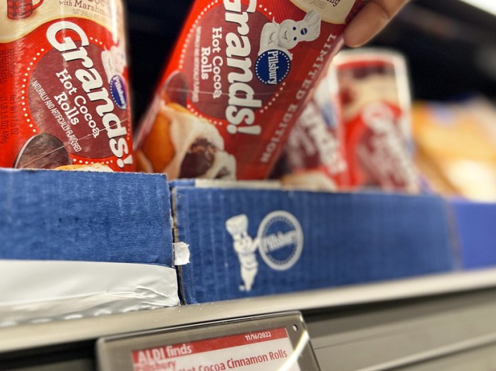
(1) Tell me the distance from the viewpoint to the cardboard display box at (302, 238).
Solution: 39.3 cm
